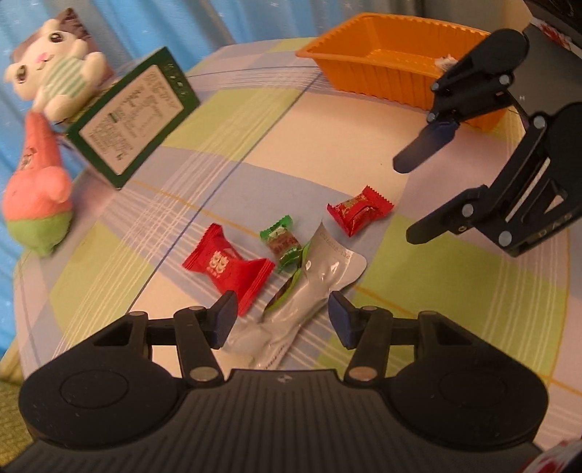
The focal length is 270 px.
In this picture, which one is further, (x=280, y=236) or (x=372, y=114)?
(x=372, y=114)

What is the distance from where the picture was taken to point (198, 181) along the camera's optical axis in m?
0.302

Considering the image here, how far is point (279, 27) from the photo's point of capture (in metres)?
0.711

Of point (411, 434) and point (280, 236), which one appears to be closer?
point (411, 434)

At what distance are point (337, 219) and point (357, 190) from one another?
45 mm

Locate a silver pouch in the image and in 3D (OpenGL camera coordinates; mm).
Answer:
[320, 277], at (25, -31, -181)

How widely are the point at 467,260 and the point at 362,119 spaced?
0.193 meters

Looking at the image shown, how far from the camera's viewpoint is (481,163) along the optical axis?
20.9 centimetres

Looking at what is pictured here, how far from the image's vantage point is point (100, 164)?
0.314m

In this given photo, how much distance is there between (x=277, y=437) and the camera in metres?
0.041

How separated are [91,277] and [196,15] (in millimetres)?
683

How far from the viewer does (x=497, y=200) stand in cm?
10.1

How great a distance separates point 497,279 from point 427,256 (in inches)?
2.44

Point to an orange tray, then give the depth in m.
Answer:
[382,62], 0.229 m

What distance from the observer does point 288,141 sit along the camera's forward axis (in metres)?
0.295

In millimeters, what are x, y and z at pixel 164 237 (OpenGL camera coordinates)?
(-127, -7, -270)

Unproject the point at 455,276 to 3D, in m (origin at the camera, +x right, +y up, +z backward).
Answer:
(0.126, -0.034, -0.168)

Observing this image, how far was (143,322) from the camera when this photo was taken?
8.3 centimetres

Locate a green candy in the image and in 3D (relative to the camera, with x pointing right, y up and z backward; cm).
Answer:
[282, 244], at (-0.1, -1.1, -20.9)

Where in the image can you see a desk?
[438, 306]

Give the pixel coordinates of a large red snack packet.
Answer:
(229,267)

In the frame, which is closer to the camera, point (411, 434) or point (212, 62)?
point (411, 434)
